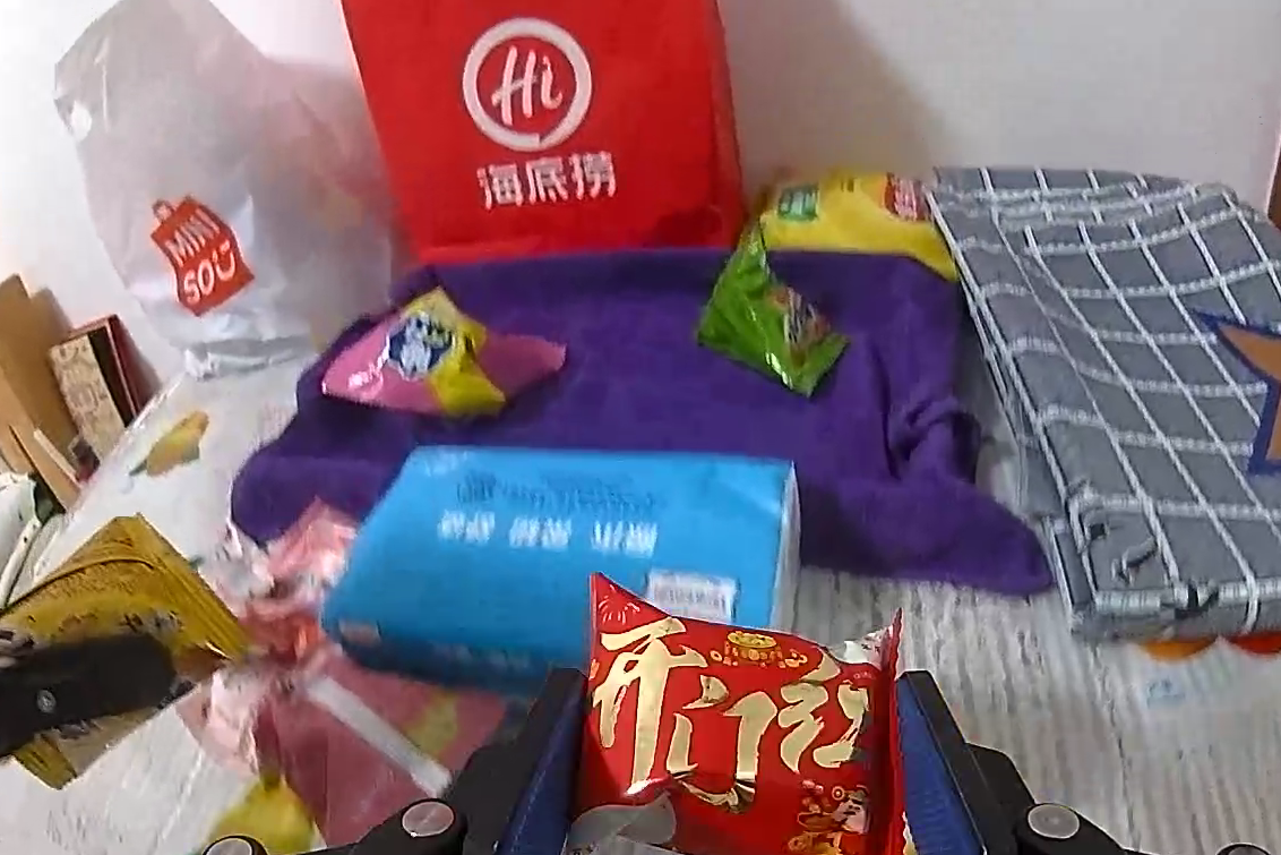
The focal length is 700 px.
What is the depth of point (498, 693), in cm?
20.9
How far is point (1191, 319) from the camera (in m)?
0.335
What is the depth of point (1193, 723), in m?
0.206
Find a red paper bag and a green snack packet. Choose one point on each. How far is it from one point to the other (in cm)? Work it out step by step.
Red paper bag: pixel (541, 51), depth ≈ 32.5 cm
Green snack packet: pixel (755, 317), depth ≈ 34.2 cm
Gap across the image ≈ 20.4 cm
Depth gap = 34.2 - 32.5 = 1.7 cm
Distance = sqrt(gap across the image^2 + depth gap^2) = sqrt(20.4^2 + 1.7^2) = 20.5 cm
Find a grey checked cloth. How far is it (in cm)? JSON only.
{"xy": [1094, 276], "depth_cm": 36.4}
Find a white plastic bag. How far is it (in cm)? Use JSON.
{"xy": [232, 220], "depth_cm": 35.0}
